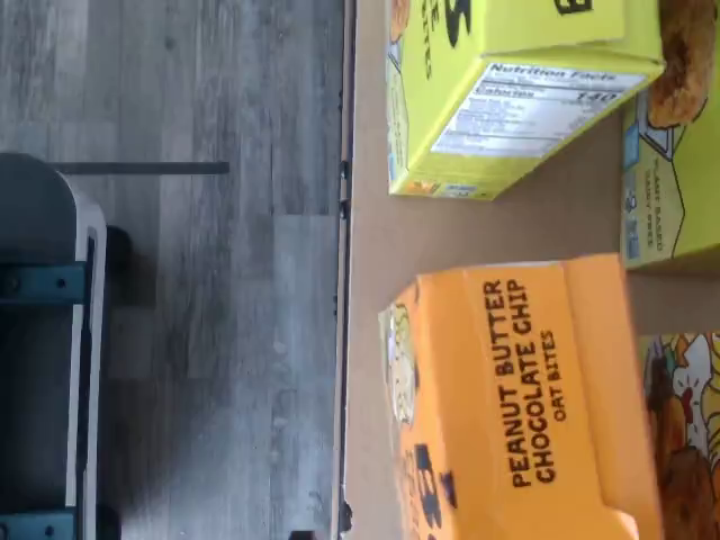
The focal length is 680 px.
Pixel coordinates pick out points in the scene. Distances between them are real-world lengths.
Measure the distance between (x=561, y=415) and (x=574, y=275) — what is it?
1.28 inches

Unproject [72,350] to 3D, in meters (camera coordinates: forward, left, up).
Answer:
(0.683, 0.297, -0.068)

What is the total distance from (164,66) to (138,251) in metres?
0.29

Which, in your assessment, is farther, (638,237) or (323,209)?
(323,209)

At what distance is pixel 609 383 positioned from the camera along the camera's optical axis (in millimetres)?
158

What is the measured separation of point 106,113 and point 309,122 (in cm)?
31.1

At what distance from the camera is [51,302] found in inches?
26.00

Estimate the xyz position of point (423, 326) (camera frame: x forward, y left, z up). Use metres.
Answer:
(0.159, -0.013, -0.010)

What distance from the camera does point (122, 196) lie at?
103.4 cm

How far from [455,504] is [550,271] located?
0.06m

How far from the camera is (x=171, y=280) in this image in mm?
1022

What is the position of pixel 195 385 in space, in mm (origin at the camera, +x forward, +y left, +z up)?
(1005, 258, -152)

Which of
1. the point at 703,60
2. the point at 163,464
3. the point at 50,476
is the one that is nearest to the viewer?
the point at 703,60

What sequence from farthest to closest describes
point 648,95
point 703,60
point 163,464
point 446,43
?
1. point 163,464
2. point 648,95
3. point 703,60
4. point 446,43

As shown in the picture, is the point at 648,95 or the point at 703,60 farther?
the point at 648,95

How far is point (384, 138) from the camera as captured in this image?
314 millimetres

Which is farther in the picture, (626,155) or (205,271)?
(205,271)

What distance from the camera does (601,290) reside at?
0.16 m

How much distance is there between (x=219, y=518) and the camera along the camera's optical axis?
984 millimetres

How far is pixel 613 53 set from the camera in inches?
6.61

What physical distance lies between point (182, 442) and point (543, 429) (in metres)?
0.92

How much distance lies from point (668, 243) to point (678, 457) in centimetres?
8.3

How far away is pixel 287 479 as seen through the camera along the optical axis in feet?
3.27
